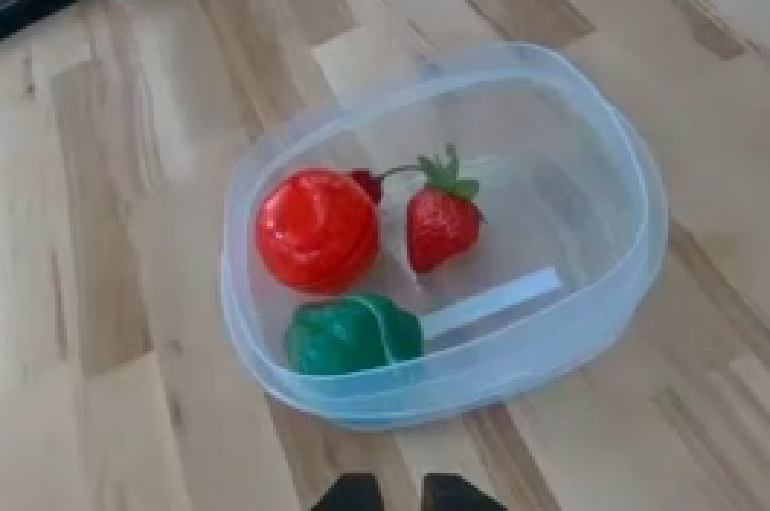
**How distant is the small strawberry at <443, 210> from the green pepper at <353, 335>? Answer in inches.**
Measured in 3D, the distance from the green pepper at <353, 335> to the small strawberry at <443, 210> is 3.0 inches.

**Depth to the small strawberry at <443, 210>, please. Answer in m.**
The z-distance from the camera to the small strawberry at <443, 210> is 0.395 meters.

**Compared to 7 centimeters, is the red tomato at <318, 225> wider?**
No

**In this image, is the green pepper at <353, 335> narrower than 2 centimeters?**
No

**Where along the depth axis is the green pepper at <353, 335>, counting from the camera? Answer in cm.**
The distance between the lens and the green pepper at <353, 335> is 35.7 centimeters.

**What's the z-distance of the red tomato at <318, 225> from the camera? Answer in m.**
Along the camera's viewing axis, the red tomato at <318, 225> is 0.396 meters out.

